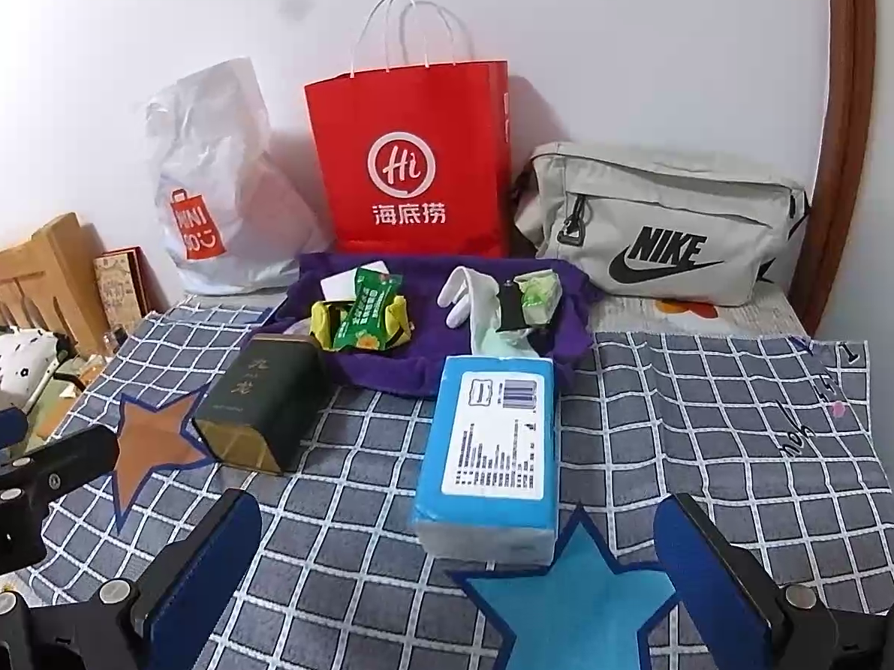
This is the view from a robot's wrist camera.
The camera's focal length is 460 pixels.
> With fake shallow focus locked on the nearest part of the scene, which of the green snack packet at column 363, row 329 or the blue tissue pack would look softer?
The green snack packet
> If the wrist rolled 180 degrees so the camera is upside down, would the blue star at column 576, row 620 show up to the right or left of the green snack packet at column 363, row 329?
Left
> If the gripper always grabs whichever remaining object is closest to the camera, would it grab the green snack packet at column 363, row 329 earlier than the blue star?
No
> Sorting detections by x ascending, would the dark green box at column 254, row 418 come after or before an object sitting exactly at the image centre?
Before
